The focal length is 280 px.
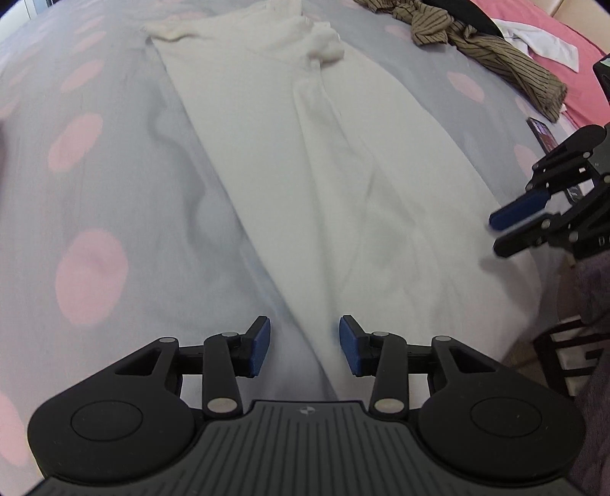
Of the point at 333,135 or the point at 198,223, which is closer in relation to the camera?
the point at 198,223

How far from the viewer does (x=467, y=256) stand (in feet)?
0.67

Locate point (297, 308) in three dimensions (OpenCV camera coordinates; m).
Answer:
(-0.006, 0.033, 0.174)

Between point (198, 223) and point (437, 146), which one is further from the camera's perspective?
point (437, 146)

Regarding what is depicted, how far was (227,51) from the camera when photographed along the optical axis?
9.66 inches

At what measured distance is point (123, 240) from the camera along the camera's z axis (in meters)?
0.18

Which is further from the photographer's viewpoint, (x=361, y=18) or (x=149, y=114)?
(x=361, y=18)

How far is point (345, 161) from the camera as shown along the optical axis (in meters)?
0.22

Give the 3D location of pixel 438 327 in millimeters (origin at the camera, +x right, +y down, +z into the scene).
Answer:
(93, 51, 182)

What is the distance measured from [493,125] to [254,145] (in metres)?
0.32

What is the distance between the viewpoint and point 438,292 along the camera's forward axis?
0.19 metres

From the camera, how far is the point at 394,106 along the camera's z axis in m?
0.25

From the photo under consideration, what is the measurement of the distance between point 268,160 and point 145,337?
0.510ft

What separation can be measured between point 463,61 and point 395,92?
0.909ft

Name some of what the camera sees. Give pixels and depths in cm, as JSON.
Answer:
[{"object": "long white cotton garment", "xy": [305, 172], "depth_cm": 20.9}]

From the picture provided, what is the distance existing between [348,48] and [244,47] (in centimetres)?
13.7

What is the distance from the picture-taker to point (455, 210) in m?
0.22

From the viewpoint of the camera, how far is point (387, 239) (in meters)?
0.20
